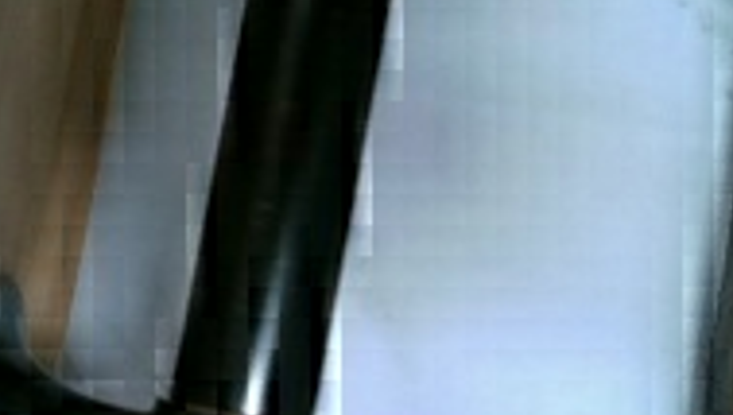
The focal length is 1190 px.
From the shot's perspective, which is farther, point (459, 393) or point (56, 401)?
point (459, 393)

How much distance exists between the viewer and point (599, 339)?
10.18 inches

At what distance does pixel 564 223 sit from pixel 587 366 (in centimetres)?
3.1

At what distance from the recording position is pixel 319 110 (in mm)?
158

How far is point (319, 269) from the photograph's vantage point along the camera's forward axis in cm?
16.0

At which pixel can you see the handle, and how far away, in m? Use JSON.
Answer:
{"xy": [261, 296], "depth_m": 0.157}

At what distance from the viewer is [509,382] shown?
256 millimetres

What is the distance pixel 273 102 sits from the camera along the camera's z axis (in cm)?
15.7

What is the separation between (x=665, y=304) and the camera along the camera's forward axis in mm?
261

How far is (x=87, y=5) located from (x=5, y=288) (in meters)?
0.07

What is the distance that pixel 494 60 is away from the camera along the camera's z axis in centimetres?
26.5

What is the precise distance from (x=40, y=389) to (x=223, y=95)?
0.11 metres

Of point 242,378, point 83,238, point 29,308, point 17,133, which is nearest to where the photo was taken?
point 242,378

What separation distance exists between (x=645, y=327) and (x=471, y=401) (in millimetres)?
40

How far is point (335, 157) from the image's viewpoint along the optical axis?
0.524ft

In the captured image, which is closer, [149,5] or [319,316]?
[319,316]

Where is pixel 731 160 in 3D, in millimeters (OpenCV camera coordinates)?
(76, -10, 266)

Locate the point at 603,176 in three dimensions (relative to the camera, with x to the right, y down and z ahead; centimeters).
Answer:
(5.0, -0.6, 26.3)
